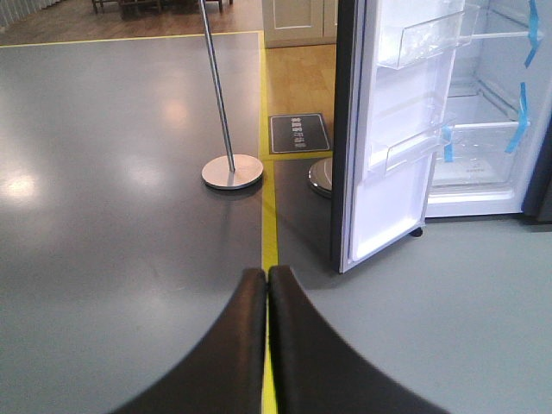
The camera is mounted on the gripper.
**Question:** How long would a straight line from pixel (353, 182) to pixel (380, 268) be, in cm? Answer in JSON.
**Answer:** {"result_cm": 39.4}

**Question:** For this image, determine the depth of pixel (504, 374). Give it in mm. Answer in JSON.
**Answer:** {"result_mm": 1025}

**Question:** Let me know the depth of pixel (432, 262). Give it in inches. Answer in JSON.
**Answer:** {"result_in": 53.2}

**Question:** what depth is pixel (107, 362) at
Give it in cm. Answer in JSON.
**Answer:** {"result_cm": 114.1}

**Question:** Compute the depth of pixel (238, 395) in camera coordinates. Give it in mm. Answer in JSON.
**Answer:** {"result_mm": 63}

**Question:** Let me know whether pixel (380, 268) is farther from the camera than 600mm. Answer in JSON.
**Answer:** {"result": true}

